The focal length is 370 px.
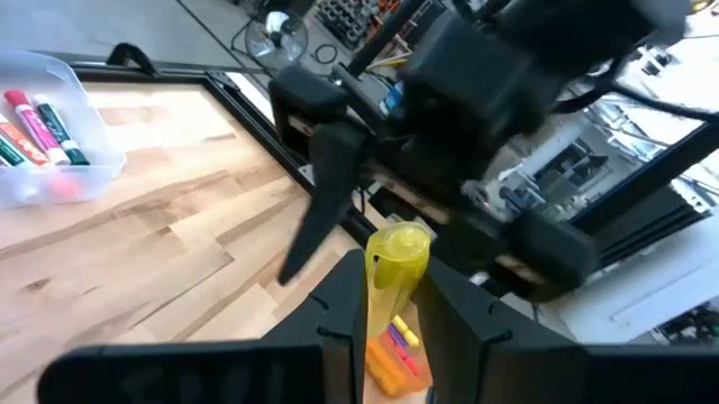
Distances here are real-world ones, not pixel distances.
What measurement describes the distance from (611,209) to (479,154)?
21.39 inches

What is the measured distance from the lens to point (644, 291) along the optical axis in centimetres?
352.2

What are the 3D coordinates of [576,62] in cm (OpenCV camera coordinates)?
(10.2, -6.8, 17.1)

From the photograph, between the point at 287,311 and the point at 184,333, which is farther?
the point at 287,311

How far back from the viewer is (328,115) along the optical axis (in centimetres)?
19.6

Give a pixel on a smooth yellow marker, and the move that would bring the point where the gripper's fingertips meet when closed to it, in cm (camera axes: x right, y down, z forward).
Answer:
(394, 275), offset (-0.1, 0.0, -1.1)

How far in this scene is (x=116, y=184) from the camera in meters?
0.47

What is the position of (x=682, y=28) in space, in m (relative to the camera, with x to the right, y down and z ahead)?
(0.140, -0.078, 0.158)

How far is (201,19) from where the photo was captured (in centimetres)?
328.2

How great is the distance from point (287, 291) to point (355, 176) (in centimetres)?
38.8

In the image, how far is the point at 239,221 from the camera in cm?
57.2

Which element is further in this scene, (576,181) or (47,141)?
(576,181)

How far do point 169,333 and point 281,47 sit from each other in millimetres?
3401

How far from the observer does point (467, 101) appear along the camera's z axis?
0.488 feet

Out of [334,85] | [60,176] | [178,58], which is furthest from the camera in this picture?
[178,58]

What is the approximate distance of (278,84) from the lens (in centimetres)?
19.4

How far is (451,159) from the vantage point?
0.605 feet

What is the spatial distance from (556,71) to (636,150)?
16.677 feet
